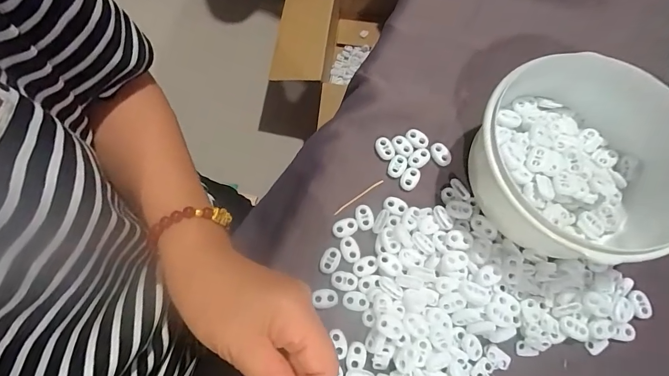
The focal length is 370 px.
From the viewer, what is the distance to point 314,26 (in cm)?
98.5

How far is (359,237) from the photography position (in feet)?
1.069

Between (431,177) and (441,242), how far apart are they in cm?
6.2

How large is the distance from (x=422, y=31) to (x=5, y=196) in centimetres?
36.7

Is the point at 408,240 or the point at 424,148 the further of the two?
the point at 424,148

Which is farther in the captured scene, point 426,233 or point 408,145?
point 408,145

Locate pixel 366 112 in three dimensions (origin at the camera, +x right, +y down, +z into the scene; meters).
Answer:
(0.030, -0.071, 0.352)

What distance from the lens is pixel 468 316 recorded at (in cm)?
29.5

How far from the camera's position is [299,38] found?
1015 mm

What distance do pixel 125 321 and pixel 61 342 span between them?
0.044 metres

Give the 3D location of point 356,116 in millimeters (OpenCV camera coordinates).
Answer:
(21, -68, 354)

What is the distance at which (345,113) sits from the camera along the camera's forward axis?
0.356 meters

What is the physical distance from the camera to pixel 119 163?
0.894 feet

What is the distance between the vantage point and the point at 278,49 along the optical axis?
41.00 inches

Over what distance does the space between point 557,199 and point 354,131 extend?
7.12 inches

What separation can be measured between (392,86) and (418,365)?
0.815 feet

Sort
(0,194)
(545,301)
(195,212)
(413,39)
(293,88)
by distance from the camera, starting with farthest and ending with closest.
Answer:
(293,88) > (413,39) > (545,301) > (195,212) > (0,194)

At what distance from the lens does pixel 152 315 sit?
303 mm

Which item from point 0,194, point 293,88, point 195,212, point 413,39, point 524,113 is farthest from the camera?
point 293,88

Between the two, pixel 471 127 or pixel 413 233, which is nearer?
pixel 413 233

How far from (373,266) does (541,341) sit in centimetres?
14.2

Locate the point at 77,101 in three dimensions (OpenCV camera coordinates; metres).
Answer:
(-0.180, -0.061, 0.261)

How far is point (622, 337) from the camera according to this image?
297 millimetres
